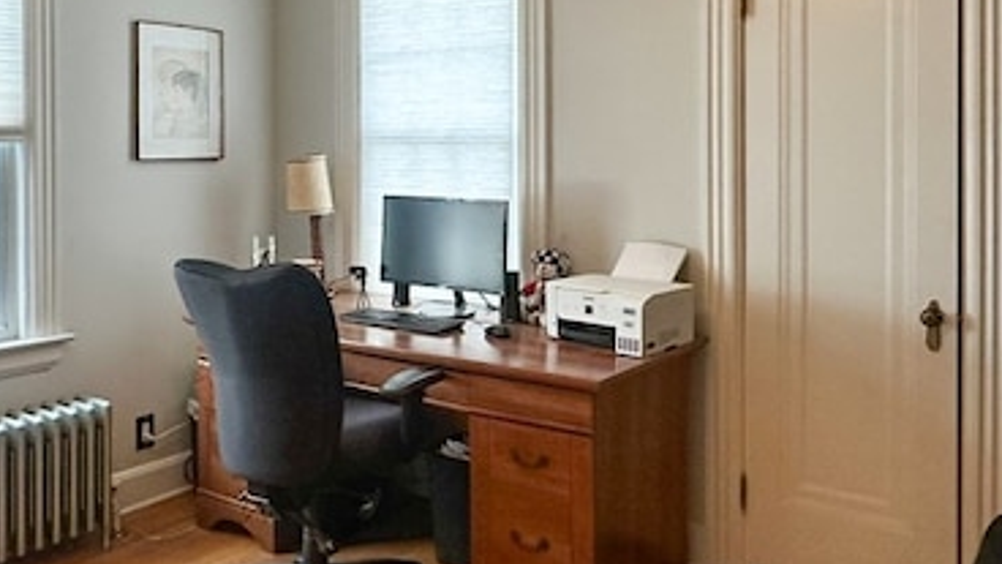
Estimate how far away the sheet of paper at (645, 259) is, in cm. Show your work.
Edge pixels: (617, 257), (685, 265)
Real span ≈ 23.0 cm
Span in the image = √((685 - 617)² + (265 - 257)²) = 68 px
Focal length ≈ 980 px
Distance from the camera = focal length × real span / span in the image = 980 × 23.0 / 68 = 331.5 cm
